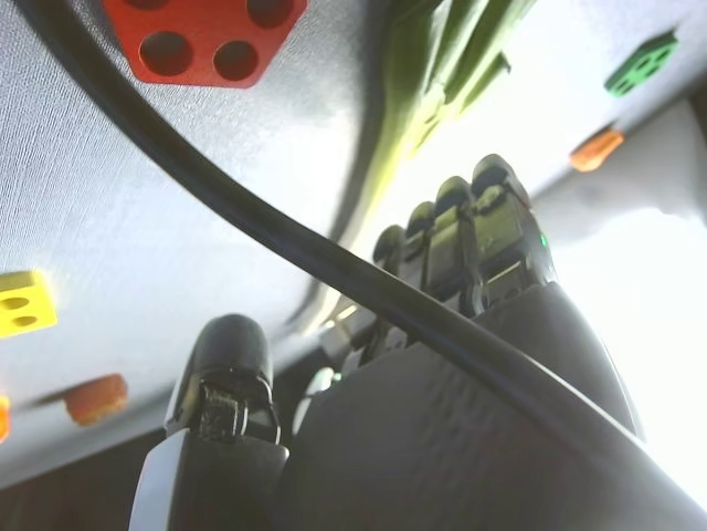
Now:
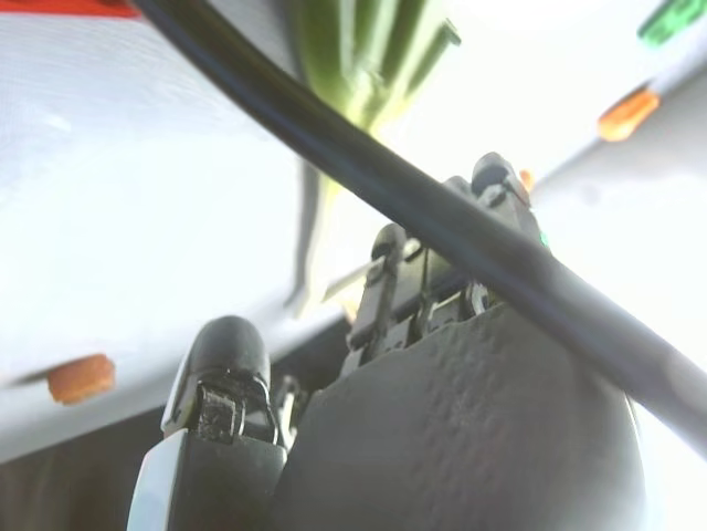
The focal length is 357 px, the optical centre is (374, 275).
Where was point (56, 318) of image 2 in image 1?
[92, 336]
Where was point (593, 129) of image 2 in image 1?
[568, 161]
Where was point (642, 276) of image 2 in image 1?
[615, 292]
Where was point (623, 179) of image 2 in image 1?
[594, 206]
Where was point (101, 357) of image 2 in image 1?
[117, 377]
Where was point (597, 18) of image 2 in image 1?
[573, 76]
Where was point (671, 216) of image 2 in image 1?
[637, 238]
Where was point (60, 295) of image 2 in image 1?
[102, 315]
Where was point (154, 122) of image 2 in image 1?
[227, 163]
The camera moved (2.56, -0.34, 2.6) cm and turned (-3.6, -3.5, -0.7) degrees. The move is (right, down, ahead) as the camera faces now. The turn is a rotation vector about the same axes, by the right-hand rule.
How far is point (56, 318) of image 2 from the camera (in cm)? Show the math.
In image 1: (92, 336)
Lens distortion: small
With the camera's turn undone = (92, 336) rotated by (3.6, 3.5, 0.7) degrees = (127, 308)
Shift in x = 127 - 56 = 71 px
Pixels from centre = 127 - 374 = -247 px
Depth = (focal length * move right - pixels from centre * move ahead) / shift = (357 * 2.56 - (-247) * 2.6) / 71 = (913.92 - (-642.2)) / 71 = 1556.12 / 71 = 21.9 cm
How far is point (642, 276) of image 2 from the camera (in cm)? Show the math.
In image 1: (615, 292)
Lens distortion: small
With the camera's turn undone = (615, 292) rotated by (3.6, 3.5, 0.7) degrees = (648, 273)
Shift in x = 648 - 642 = 6 px, too small to triangulate
Estimated depth: about 48.9 cm
